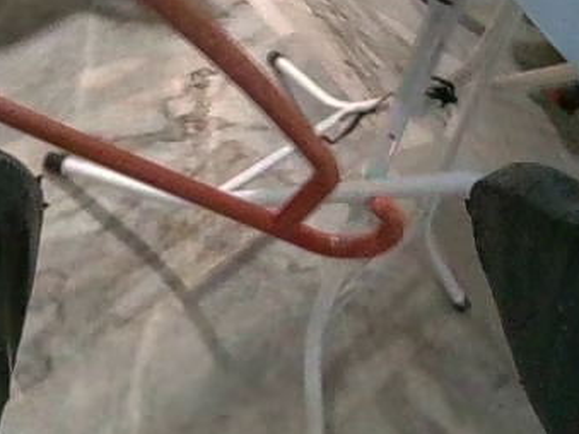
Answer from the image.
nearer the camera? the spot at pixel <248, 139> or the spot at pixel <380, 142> spot at pixel <380, 142>
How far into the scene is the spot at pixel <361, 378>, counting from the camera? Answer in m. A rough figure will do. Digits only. 1.13
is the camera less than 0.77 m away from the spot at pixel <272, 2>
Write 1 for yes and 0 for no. 0
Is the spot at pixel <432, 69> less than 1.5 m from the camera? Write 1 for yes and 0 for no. 1
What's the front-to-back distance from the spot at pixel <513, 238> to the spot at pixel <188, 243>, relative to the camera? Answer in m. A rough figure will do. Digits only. 0.97
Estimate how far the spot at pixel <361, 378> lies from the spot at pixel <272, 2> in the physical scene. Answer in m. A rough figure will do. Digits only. 0.79
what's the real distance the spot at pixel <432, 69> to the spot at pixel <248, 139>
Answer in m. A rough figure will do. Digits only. 0.55
